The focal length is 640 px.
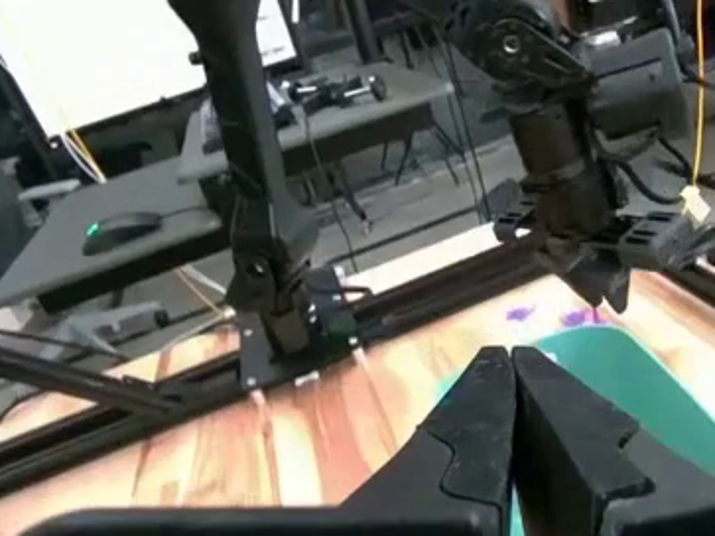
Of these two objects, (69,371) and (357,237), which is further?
(357,237)

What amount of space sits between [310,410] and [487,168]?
9.848 ft

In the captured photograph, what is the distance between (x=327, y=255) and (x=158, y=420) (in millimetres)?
2557

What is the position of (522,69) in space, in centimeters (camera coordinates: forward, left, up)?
(44.4, -12.0, 14.3)

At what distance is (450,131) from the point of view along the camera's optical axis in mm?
3615

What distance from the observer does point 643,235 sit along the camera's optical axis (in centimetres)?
45.3

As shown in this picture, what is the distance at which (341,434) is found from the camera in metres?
0.568

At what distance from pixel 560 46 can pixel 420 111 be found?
2.002 ft

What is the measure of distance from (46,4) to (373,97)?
231.2 cm

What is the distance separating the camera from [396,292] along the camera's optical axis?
730 mm

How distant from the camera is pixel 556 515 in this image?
7.1 cm

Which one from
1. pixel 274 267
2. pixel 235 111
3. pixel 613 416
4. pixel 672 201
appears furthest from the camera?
pixel 274 267

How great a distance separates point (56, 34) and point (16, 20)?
0.144 meters

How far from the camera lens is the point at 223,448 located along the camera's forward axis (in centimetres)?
60.8

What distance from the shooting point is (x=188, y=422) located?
66.9 cm

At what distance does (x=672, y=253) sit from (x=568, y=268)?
0.106 metres

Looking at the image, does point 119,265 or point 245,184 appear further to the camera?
point 119,265

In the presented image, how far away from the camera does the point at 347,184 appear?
3.711 meters

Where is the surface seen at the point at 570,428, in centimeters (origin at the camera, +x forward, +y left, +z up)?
(7.0, -2.4, -1.8)

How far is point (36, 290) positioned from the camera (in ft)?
3.346

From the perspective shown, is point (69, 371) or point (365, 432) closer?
point (365, 432)

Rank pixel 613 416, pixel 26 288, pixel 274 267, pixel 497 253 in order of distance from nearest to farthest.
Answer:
pixel 613 416 < pixel 274 267 < pixel 497 253 < pixel 26 288

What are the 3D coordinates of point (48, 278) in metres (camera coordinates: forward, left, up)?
(1.031, 0.457, -0.016)
